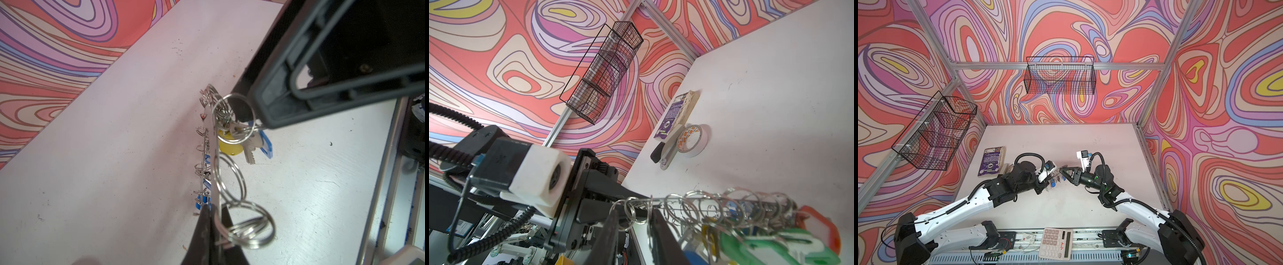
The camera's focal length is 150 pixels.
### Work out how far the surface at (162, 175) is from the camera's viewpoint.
305 millimeters.

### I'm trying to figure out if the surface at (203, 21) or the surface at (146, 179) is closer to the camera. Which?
The surface at (146, 179).

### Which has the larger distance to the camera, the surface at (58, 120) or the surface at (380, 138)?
The surface at (58, 120).

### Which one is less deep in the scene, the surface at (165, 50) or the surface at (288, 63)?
The surface at (288, 63).

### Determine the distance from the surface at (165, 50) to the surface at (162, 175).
370 millimeters.

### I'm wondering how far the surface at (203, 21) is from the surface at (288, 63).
563 millimeters.

